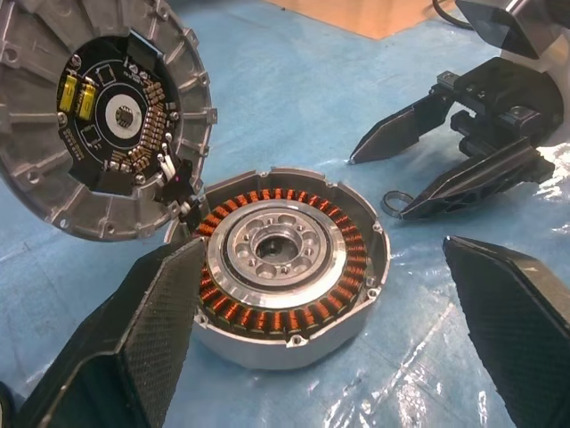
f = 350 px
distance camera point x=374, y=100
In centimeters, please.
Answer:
27.8
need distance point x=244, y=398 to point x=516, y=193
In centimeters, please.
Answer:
18.6
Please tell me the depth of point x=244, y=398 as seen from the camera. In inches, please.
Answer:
5.1
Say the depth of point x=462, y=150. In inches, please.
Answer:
8.5
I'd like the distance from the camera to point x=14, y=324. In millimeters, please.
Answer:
151
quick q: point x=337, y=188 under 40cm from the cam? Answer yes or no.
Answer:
Yes
